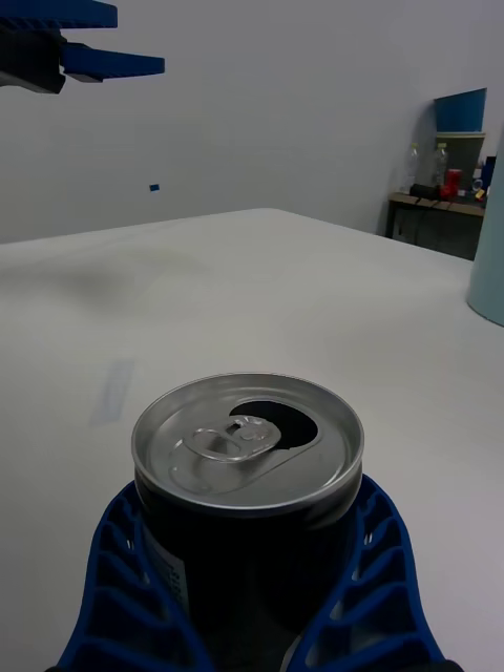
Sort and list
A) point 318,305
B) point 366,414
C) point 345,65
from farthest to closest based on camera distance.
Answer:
point 345,65
point 318,305
point 366,414

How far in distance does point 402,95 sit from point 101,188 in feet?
4.082

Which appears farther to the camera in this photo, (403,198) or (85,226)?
(403,198)

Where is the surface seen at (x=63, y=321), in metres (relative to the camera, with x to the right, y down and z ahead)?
(-0.181, -0.017, 0.404)

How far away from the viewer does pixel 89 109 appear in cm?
108.5

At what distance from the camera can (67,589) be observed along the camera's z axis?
16.9 cm

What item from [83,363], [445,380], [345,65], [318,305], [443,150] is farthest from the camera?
[443,150]

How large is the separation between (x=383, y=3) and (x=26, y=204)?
54.00 inches

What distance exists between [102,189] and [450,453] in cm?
119.8

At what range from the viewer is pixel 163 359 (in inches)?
13.20

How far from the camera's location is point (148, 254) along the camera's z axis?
60.8cm

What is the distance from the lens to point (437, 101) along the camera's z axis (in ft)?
5.554

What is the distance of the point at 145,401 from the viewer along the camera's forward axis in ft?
0.935

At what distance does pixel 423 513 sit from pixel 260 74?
1426 millimetres

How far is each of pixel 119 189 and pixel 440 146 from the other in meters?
1.342

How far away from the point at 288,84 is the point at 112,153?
0.634 m

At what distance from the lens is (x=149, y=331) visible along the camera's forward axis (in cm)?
38.2

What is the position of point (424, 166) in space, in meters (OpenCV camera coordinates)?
(0.781, -0.764, 1.807)

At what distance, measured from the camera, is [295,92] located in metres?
1.375

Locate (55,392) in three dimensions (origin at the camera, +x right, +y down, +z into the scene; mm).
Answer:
(-139, 38, 296)

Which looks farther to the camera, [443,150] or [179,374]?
[443,150]

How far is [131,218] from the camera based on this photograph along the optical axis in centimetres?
126.4

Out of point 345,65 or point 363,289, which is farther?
point 345,65
